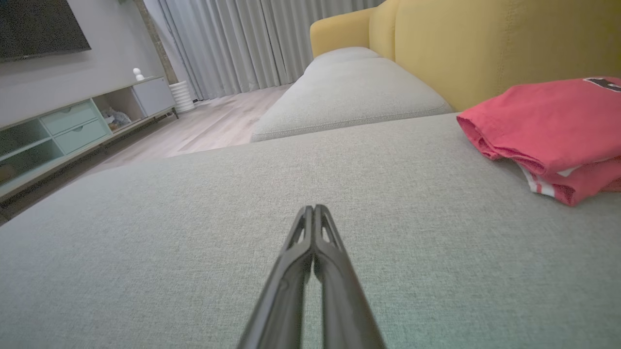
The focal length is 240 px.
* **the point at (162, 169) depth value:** 42 cm.
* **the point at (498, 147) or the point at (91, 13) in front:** The point at (498, 147).
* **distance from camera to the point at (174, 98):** 299 cm.
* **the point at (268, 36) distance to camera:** 325 cm.
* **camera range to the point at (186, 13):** 319 cm.
